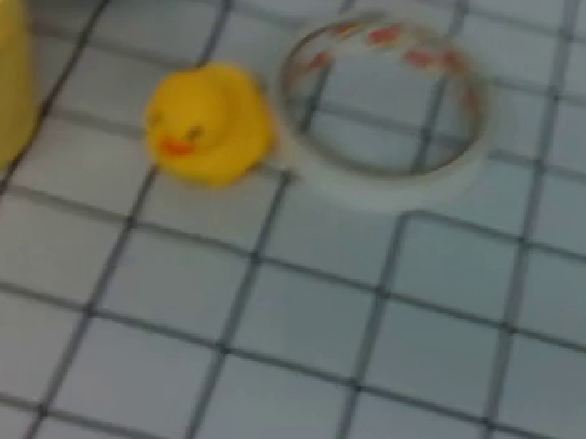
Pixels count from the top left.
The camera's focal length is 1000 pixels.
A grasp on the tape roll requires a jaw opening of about 9.0 cm.
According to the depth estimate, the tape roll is 44.7 cm from the camera.
